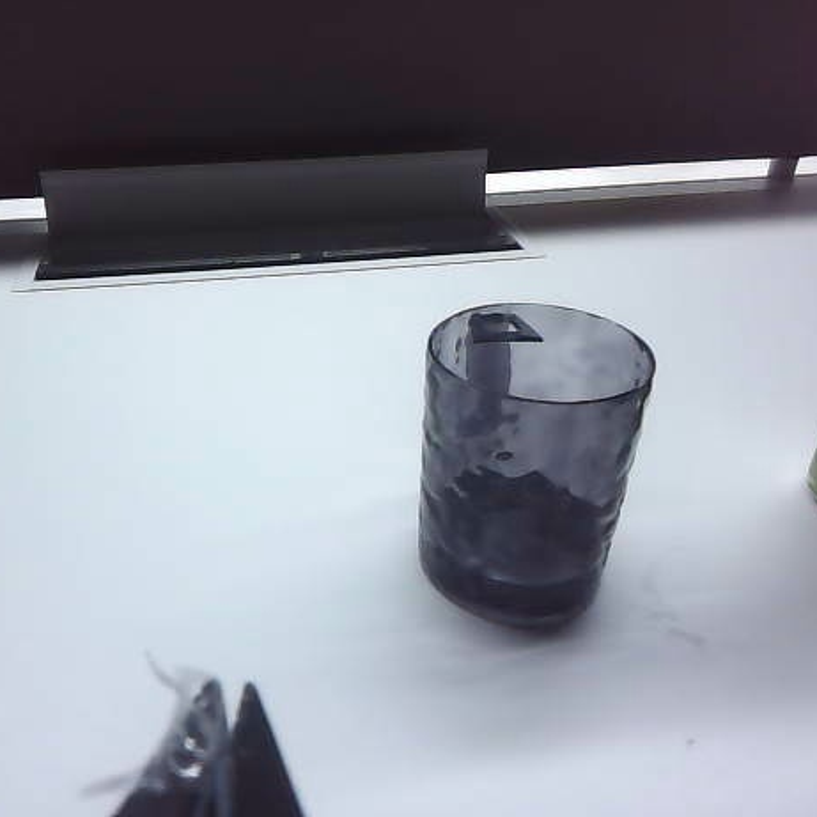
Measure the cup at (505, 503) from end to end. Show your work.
Real span ≈ 12.3 cm
Edge pixels: (477, 616), (555, 305)
Span in the image = sqrt((555 - 477)^2 + (616 - 305)^2) = 321 px
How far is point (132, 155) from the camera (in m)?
0.652
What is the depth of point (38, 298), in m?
0.556
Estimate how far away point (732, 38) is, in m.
0.672
